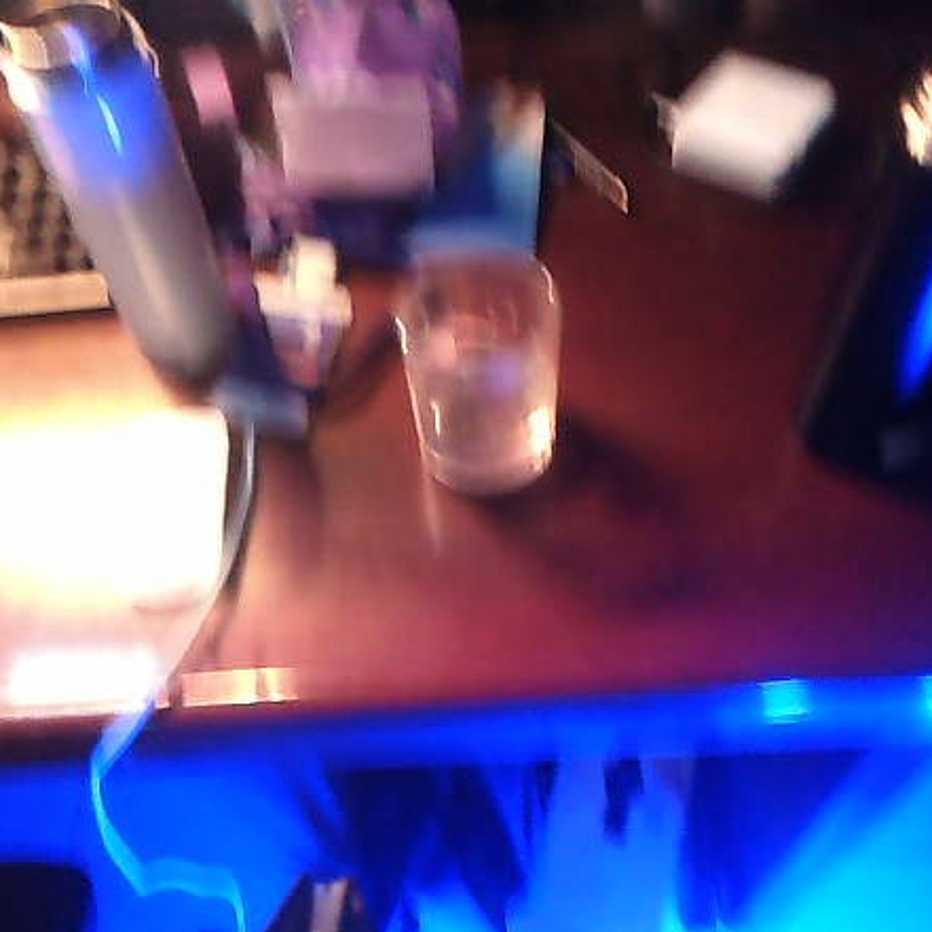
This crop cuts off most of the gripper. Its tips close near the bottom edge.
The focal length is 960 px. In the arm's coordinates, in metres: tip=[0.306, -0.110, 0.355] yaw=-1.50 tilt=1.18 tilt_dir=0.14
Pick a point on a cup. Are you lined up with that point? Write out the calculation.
Cup: pixel (478, 315)
Going straight down, the gripper lands: below the picture
Error right in the picture ≈ -0.002 m
Error up in the picture ≈ 0.361 m
Picture right, in the arm's axes = (cos(yaw), sin(yaw)) = (cos(-1.50), sin(-1.50)) = (0.071, -0.997)
Picture up, in the arm's axes = (-sin(yaw), cos(yaw)) = (0.997, 0.071)
Move = error right · picture right + error up · picture up = -0.002 · (0.071, -0.997) + 0.361 · (0.997, 0.071) = (0.360, 0.028) m
Goal = tip + move = (0.306, -0.110) + (0.360, 0.028) = (0.666, -0.082) m
Length of the move = √(0.360² + 0.028²) = 0.361 m
Lined up (within 0.02 m)? 0.361 ≥ 0.02, so no
